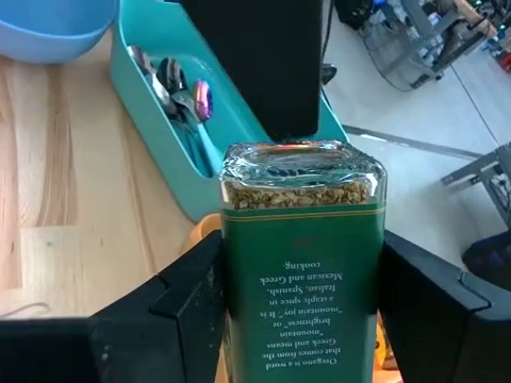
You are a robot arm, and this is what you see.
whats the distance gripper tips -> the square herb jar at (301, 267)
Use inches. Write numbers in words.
one inch
